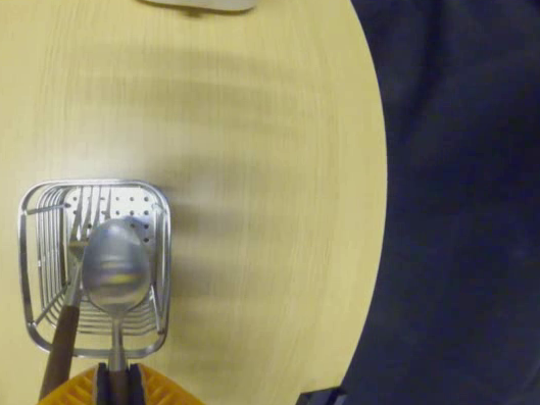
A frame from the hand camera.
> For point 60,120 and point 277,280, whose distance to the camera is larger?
Point 277,280
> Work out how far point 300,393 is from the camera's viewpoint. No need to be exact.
30 cm
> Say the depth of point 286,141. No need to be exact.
28 cm
